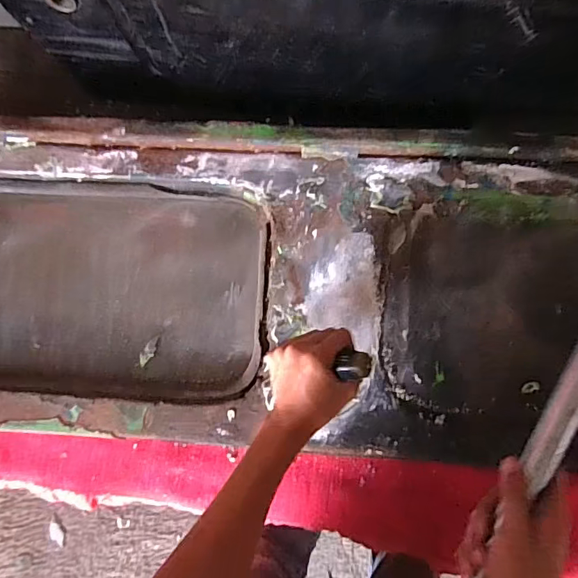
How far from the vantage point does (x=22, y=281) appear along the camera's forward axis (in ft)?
1.963

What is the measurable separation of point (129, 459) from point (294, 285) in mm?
310

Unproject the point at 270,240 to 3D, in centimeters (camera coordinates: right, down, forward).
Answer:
(-2.2, -5.9, 56.6)

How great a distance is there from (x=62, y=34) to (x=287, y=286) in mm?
378

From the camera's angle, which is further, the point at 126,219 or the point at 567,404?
the point at 126,219

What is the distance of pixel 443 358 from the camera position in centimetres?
54.4

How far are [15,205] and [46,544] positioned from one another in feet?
3.356

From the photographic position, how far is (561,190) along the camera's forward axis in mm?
554

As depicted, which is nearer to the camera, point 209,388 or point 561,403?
point 561,403

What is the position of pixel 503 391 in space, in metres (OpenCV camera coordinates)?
(0.247, 0.118, 0.538)

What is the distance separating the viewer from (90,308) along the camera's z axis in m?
0.588

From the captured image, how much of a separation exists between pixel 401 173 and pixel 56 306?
0.463m

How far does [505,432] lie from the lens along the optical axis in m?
0.531

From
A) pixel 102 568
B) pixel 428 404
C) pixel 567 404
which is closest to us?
pixel 567 404

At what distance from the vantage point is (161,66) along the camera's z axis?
56.7 centimetres

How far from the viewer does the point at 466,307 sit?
54.6 centimetres

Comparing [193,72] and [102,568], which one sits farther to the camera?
[102,568]

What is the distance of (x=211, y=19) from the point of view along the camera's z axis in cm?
47.4

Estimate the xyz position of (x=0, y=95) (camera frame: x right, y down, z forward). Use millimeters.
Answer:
(-443, -298, 714)

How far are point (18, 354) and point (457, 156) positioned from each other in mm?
590

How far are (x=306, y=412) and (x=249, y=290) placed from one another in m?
0.182

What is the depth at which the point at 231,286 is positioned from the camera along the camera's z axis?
58.1cm

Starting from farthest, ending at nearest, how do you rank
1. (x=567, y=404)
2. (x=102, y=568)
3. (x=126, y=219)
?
(x=102, y=568) > (x=126, y=219) > (x=567, y=404)
